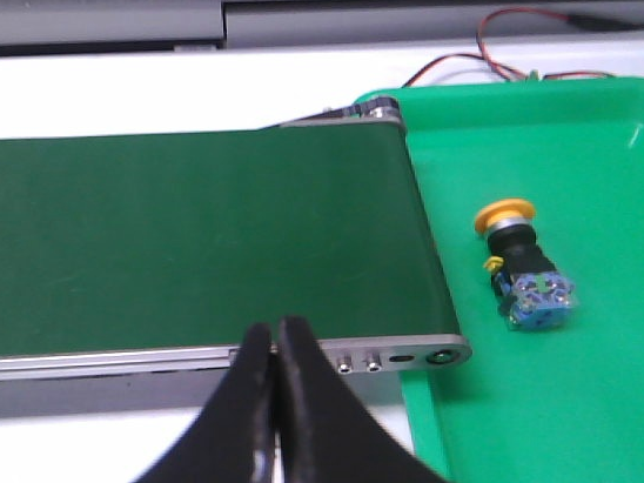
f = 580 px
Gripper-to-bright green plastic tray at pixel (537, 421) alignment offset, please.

13.8 centimetres to the right; 14.5 centimetres down

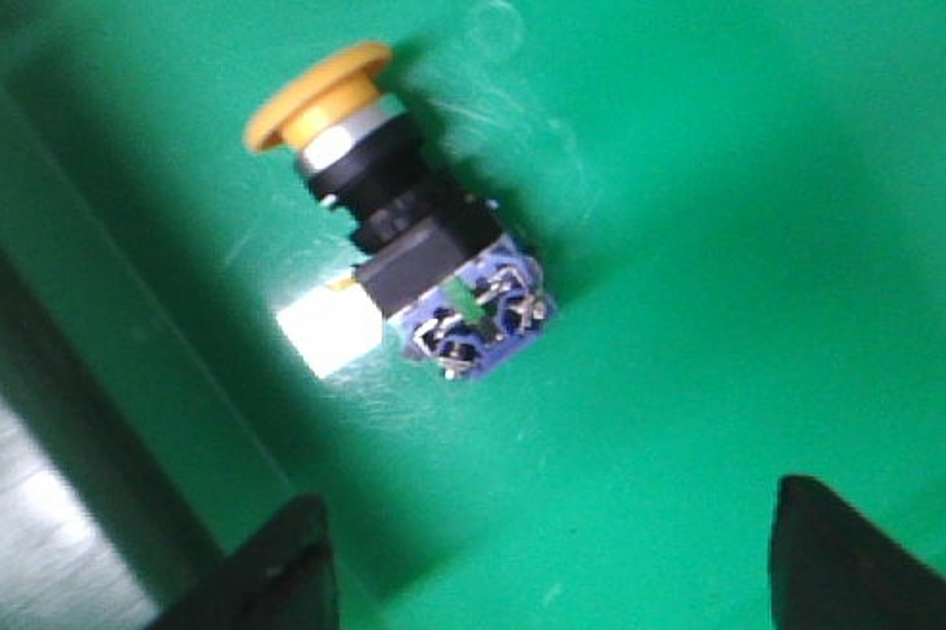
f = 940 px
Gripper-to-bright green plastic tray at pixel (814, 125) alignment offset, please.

6.4 centimetres to the right; 2.9 centimetres up

